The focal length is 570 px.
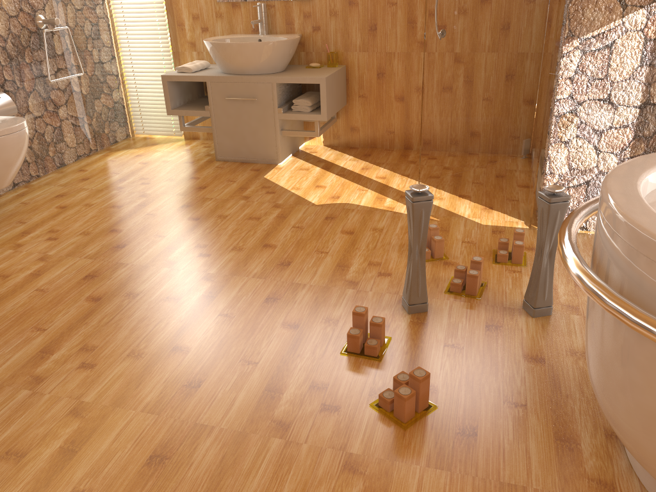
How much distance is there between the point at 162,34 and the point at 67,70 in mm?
733

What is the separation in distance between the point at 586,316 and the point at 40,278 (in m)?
2.14

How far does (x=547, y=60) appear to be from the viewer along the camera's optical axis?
102 inches

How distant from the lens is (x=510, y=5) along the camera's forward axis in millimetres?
3204

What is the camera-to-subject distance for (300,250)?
2.60 m

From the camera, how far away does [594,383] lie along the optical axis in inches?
53.0

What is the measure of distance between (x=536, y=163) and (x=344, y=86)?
169 centimetres

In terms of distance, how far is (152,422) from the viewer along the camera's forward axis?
63.9 inches

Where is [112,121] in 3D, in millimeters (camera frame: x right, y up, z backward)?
(-1637, 946, -4315)

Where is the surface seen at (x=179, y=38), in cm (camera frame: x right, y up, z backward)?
(-108, 151, -414)

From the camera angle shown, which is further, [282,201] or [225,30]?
[225,30]

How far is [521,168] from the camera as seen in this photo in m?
3.57

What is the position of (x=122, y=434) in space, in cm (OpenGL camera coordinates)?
(-58, -53, -159)

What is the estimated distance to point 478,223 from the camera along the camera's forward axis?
2811 millimetres

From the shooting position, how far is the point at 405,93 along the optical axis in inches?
152

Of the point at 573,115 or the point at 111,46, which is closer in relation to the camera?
the point at 573,115

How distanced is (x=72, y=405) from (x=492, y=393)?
4.12ft

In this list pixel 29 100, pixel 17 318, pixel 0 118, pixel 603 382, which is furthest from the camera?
pixel 29 100

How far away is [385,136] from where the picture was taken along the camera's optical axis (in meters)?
4.02

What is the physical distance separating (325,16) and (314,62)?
0.31 metres

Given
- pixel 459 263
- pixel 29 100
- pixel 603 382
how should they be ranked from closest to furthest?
pixel 603 382 → pixel 459 263 → pixel 29 100

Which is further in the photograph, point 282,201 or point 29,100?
point 29,100

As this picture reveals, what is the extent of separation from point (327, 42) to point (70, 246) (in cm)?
217
